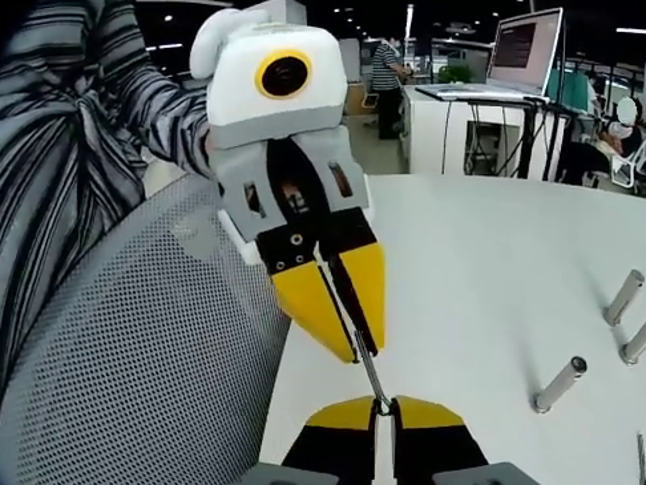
Input: how much further back is the surface at (410,265) compared to the surface at (464,347)
Tell me briefly.
Output: Around 100 mm deeper.
Input: camera to the surface at (208,296) distance pls
Tell me briefly.
Output: 230 mm, roughly.
Input: Estimate the distance between the camera and the surface at (529,419). Tell me briefly.
Output: 133 mm.
Input: Tell me the distance from the viewpoint to the surface at (577,416). Tell me briefly.
Output: 116 mm or so.
Input: depth from camera for the surface at (283,358)
Tell me briefly.
Output: Close to 229 mm.
Input: Between the surface at (283,358) and the surface at (410,265), what's the distance? Tell me briefly.
Output: Straight line: 169 mm.
Input: Depth to the surface at (581,429), please. Tell me briefly.
Output: Its depth is about 106 mm.
